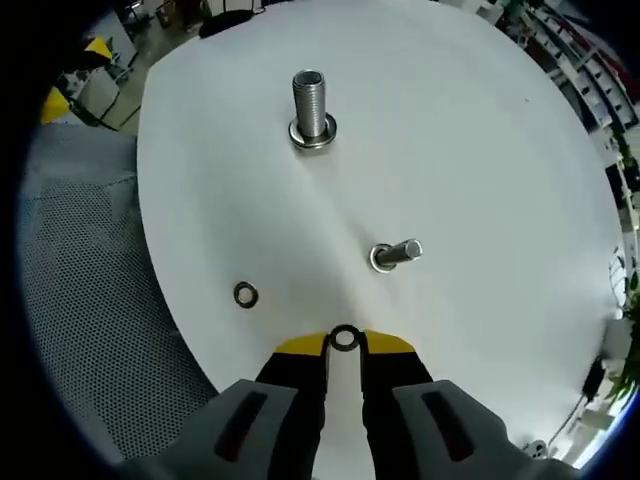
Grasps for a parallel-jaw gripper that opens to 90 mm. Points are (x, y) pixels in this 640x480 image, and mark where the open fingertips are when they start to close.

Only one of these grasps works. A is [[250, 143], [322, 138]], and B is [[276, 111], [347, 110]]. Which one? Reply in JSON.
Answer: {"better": "B", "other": "misses"}

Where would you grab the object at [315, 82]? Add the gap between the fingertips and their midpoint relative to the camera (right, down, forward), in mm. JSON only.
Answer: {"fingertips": [[278, 111], [345, 110]], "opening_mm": 46, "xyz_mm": [-16, -87, 122]}

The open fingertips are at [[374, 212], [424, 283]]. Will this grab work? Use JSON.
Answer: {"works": true}

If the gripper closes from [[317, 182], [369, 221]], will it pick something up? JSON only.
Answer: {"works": false, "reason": "misses"}

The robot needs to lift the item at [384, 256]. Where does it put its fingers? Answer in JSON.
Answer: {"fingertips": [[381, 297], [401, 214]]}

